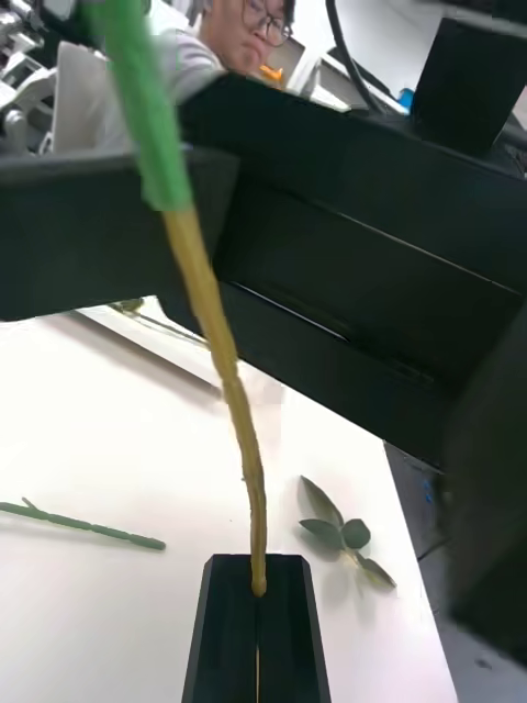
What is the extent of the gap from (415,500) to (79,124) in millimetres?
2121

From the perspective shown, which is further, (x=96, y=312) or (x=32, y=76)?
(x=32, y=76)

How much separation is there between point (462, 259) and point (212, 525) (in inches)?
14.69

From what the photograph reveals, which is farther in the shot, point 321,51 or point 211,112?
point 321,51

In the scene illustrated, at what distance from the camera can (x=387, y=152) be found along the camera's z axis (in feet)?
0.29

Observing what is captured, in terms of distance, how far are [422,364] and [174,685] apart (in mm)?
300

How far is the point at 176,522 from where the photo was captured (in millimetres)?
383

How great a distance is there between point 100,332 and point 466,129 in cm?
50.2

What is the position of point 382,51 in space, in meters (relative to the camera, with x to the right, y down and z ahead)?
(1.332, -3.301, 4.668)

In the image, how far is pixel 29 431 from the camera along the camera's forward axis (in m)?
0.38

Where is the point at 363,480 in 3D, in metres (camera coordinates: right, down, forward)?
(0.144, 0.180, 0.601)

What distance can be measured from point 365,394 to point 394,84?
226.59 inches

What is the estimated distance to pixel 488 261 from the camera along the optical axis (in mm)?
84

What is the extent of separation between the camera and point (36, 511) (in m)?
0.32

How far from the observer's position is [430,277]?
0.09 meters

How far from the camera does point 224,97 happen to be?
4.02 inches

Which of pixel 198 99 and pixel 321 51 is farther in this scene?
pixel 321 51

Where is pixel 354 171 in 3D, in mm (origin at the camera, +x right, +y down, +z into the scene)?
(20, -39, 92)

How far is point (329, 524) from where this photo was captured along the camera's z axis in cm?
47.4

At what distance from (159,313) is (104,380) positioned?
19.9 cm

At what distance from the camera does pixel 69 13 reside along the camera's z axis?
5.657ft

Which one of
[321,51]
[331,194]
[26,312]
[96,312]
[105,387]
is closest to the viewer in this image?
[26,312]

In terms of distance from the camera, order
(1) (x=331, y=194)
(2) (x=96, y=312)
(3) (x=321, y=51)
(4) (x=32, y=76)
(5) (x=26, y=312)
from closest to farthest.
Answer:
(5) (x=26, y=312) < (1) (x=331, y=194) < (2) (x=96, y=312) < (4) (x=32, y=76) < (3) (x=321, y=51)
